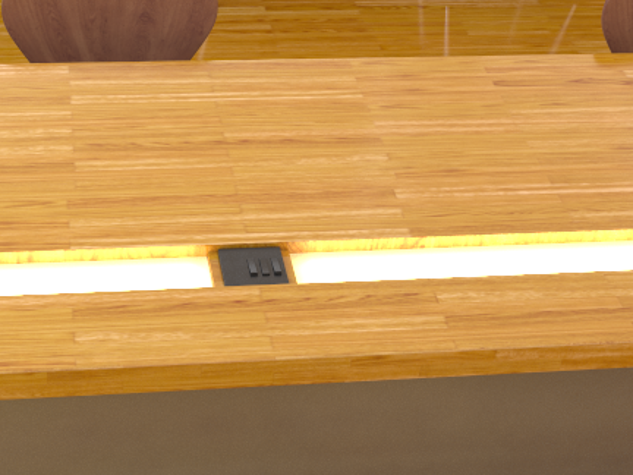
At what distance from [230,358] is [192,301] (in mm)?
119

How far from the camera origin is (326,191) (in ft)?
6.50

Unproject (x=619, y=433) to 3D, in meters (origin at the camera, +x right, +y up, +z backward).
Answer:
(0.43, -0.27, -1.91)

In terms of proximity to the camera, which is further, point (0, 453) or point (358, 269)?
point (358, 269)

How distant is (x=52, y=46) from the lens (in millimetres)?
2327

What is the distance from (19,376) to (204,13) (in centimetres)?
95

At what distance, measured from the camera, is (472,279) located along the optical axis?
1.85 m

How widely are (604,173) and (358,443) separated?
2.02 feet

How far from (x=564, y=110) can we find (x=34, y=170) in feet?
2.97

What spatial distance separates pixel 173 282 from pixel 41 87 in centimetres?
52

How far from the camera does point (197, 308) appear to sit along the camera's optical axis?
174 cm

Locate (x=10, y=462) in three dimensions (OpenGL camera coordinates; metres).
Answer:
(-0.40, -0.30, -1.72)

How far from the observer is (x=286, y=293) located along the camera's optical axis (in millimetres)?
1782

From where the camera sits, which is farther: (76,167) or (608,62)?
(608,62)

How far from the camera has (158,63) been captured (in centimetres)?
224

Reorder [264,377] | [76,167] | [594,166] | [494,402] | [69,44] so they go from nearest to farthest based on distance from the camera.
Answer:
[264,377]
[494,402]
[76,167]
[594,166]
[69,44]

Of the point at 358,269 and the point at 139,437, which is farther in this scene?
the point at 358,269

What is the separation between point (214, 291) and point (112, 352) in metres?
0.18

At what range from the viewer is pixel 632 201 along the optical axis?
2.04 metres

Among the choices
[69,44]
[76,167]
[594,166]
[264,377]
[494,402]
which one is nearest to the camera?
[264,377]

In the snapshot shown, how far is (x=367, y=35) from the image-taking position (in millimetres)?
3642

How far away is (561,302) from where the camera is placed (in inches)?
71.9

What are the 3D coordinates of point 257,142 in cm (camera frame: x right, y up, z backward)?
(-9, 15, -207)
